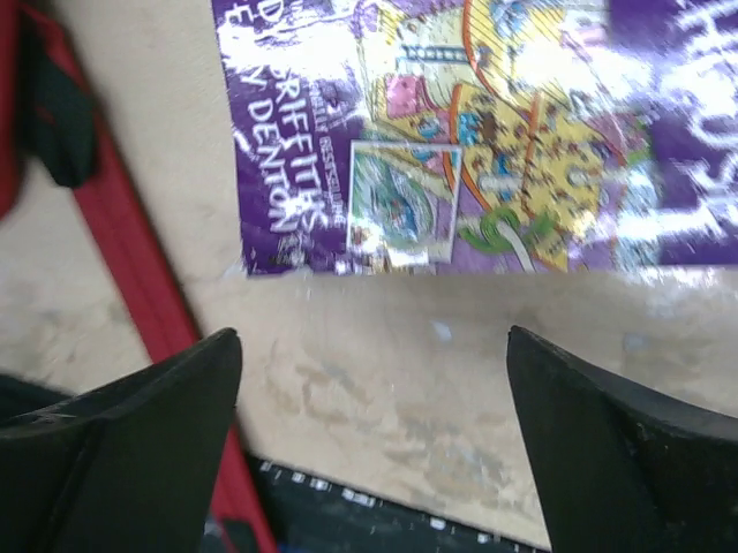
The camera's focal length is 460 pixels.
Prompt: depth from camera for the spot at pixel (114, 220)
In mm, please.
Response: 223 millimeters

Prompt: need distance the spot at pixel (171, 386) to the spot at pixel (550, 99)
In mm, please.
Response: 130 millimeters

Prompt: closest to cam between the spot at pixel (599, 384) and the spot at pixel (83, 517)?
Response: the spot at pixel (83, 517)

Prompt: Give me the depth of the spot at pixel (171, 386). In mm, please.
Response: 97 millimeters

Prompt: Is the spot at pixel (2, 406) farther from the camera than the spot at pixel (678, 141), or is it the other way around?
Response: the spot at pixel (2, 406)

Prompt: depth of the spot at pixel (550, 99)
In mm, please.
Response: 136 millimeters

